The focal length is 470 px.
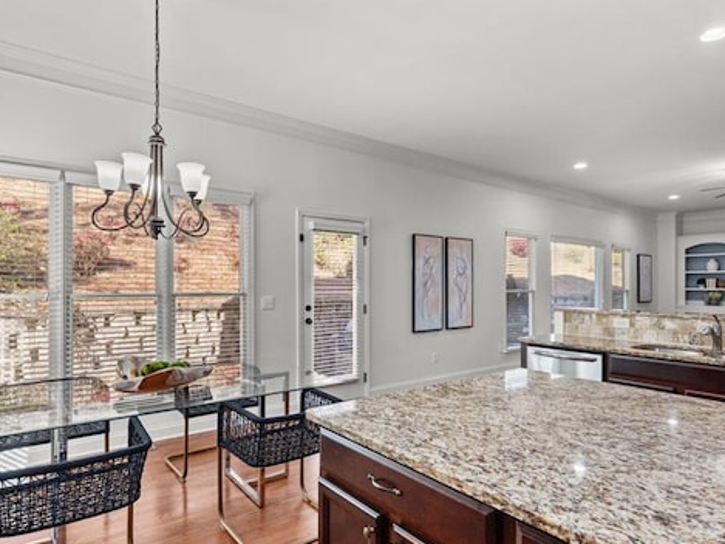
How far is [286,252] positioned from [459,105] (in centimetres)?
198

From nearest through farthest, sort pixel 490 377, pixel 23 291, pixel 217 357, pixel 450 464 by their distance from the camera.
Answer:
pixel 450 464, pixel 490 377, pixel 23 291, pixel 217 357

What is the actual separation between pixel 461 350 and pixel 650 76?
3502 mm

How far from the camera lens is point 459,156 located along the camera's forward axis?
5.50m

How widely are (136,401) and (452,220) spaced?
4269 millimetres

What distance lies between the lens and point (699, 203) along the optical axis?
26.8ft

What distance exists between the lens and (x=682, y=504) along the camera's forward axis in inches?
34.1

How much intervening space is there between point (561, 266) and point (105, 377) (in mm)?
6365

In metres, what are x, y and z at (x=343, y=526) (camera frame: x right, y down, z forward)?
(-0.05, 0.77, 1.39)

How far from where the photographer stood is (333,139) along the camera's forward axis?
4648 millimetres

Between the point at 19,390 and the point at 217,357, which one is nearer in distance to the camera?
the point at 19,390

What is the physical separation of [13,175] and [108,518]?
89.4 inches

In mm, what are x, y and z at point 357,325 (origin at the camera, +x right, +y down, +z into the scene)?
(-41, 553, 4808)

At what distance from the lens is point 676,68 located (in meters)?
3.19

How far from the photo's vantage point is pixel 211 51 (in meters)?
3.08

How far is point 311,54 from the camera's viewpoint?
10.2ft

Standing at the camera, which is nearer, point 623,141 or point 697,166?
point 623,141

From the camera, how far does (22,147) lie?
323 centimetres

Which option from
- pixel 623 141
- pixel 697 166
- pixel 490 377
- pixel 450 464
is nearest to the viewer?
pixel 450 464

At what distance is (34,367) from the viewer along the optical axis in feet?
10.4

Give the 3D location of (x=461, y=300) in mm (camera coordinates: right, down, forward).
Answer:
(1236, 358, 5766)

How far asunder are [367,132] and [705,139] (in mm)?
3426

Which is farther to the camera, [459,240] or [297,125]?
[459,240]
